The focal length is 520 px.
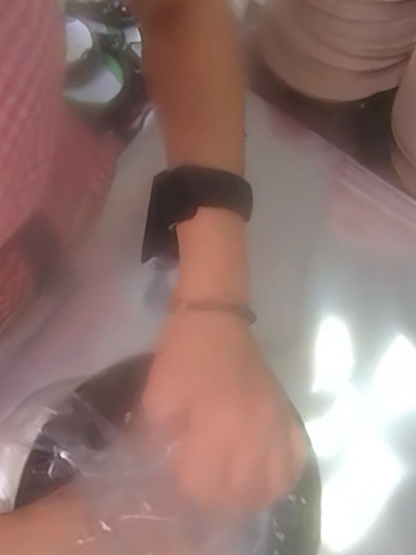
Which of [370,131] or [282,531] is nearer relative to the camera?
[282,531]

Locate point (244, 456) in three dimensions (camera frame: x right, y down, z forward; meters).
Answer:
(0.019, 0.090, 0.272)

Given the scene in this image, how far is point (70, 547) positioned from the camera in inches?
10.96

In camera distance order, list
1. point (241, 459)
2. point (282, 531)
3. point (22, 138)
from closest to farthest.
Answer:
1. point (22, 138)
2. point (241, 459)
3. point (282, 531)

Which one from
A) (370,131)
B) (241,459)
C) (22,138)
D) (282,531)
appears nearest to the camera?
(22,138)

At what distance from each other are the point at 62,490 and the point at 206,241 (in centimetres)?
15.7

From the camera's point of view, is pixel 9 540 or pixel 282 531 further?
pixel 282 531

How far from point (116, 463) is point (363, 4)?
385mm

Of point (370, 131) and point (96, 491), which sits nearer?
point (96, 491)

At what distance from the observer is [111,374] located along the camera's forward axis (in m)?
0.333

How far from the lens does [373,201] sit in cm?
47.2

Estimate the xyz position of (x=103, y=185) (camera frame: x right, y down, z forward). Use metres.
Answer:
(-0.091, -0.081, 0.460)

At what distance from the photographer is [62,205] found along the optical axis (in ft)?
1.297

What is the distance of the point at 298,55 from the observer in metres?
0.481

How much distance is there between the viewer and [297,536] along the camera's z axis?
313 mm

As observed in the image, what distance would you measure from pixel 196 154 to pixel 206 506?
0.212m

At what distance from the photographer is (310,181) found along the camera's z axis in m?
0.489

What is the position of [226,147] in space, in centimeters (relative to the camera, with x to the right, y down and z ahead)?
(1.2, -8.6, 34.1)

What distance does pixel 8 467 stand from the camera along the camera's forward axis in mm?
445

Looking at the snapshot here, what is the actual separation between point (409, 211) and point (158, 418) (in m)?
0.303

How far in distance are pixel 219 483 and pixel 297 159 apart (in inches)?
12.57

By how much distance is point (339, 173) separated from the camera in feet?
1.578

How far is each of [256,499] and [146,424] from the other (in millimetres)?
73
